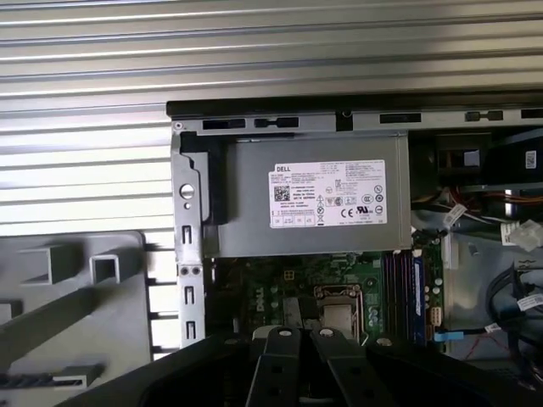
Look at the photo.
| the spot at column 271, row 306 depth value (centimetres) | 36.8 |
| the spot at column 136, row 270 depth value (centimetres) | 37.4 |
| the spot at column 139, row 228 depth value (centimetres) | 37.8 |
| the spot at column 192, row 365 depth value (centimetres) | 9.1 |
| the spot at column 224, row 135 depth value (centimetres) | 21.3 |
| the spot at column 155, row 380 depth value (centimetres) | 8.3 |
